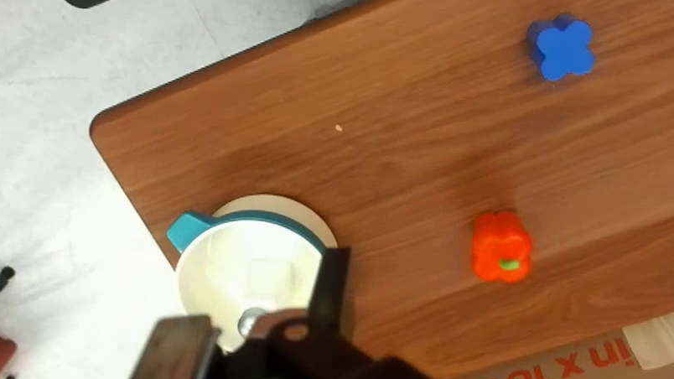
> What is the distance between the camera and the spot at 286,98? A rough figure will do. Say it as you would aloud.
Four hundred eighty-six millimetres.
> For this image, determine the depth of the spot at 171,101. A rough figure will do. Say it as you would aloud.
Four hundred ninety-seven millimetres.
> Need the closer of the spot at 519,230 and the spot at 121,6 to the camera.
The spot at 519,230.
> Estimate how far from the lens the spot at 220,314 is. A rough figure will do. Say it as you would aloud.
Five hundred fourteen millimetres.
